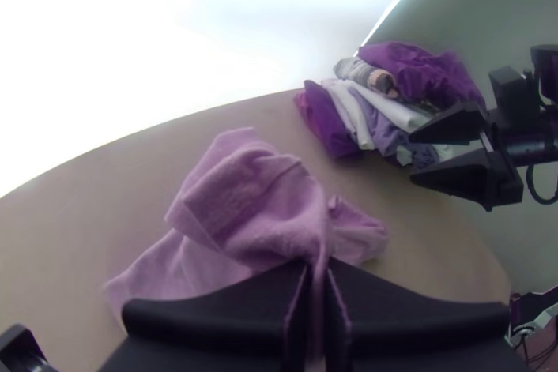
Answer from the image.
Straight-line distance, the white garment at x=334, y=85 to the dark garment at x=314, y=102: 2.1 in.
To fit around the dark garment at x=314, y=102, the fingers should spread 2.2 in.
